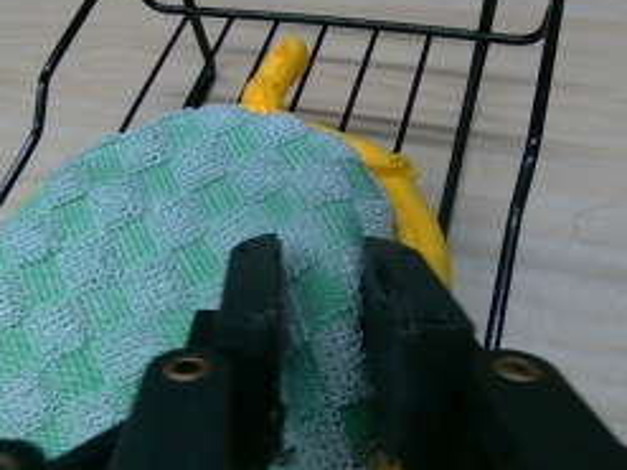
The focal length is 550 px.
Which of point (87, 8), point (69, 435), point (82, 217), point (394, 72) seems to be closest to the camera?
point (69, 435)

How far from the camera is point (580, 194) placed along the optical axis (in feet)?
0.615

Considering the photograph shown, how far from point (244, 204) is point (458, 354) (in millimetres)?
56

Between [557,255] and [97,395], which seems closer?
[97,395]

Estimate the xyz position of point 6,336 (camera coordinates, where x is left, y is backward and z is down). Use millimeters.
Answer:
(56, -96, 19)

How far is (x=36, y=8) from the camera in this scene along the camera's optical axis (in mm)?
274

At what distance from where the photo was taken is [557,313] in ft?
0.553

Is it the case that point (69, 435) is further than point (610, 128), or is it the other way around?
point (610, 128)

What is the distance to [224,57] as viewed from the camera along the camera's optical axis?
0.780 feet

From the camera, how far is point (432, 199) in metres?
0.193

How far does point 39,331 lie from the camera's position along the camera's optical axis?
3.79 inches

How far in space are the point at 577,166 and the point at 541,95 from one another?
6.4cm

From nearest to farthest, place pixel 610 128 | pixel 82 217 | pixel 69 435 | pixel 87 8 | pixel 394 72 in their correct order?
pixel 69 435, pixel 82 217, pixel 87 8, pixel 610 128, pixel 394 72

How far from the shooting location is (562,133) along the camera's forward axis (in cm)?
20.0

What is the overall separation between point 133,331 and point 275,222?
34 mm

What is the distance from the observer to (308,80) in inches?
8.91

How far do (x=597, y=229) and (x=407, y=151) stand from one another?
0.067m

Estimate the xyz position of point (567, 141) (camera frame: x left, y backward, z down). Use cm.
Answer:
(-8.7, -19.8, -3.2)

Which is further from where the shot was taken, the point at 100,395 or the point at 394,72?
the point at 394,72

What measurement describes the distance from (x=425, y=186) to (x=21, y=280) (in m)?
0.135

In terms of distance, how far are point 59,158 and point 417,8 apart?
163 millimetres

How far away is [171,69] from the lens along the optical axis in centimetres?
23.9

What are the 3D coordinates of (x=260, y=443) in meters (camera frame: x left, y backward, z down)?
(0.007, -0.070, 0.027)
